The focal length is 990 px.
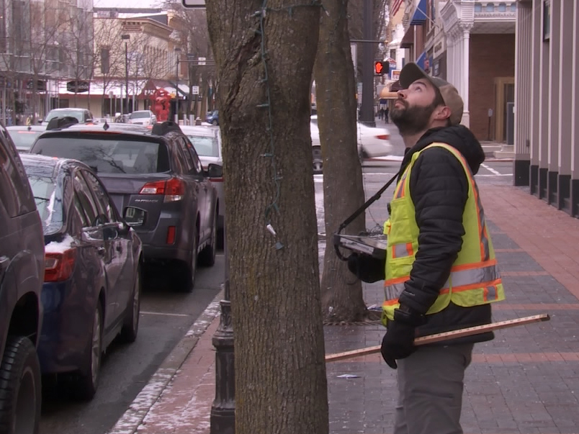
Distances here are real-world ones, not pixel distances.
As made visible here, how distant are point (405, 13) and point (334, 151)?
66.9 metres

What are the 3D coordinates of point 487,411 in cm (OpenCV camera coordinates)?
(115, 113, 577)

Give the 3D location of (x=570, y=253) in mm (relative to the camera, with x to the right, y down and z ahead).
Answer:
(3420, 446, 12105)

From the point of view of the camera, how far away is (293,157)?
3.41 metres

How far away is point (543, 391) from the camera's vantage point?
20.2ft

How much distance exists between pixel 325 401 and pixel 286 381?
0.21 m

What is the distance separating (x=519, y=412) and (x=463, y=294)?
2263 mm

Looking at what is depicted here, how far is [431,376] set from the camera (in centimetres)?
375

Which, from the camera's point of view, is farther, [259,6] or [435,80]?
[435,80]

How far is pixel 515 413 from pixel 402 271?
2332 mm

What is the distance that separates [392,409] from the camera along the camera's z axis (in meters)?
5.78

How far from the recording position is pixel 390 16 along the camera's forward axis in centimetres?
4490

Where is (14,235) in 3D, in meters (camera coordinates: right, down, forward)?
(-1.32, 0.09, 4.75)

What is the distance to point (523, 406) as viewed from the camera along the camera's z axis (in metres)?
5.85

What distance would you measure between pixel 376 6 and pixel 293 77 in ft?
93.9

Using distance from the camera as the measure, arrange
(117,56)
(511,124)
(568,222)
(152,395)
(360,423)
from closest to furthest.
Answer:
(360,423) → (152,395) → (568,222) → (511,124) → (117,56)

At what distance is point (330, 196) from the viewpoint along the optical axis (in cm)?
818

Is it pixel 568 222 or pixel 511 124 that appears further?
pixel 511 124

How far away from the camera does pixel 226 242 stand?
358cm

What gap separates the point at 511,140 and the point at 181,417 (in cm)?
3143

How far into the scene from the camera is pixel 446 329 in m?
3.73

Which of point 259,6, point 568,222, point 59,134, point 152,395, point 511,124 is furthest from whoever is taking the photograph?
point 511,124
